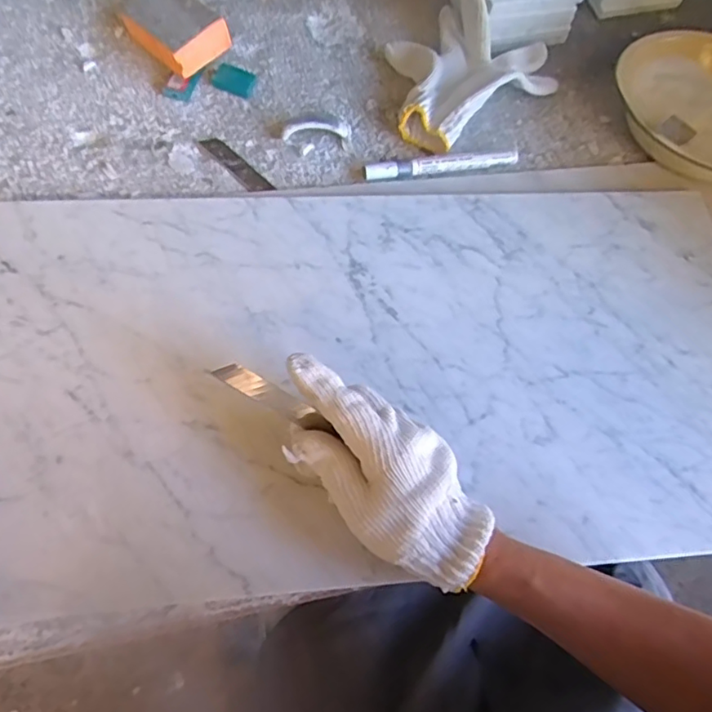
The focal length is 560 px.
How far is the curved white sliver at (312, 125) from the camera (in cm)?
51.0
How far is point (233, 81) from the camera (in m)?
0.531
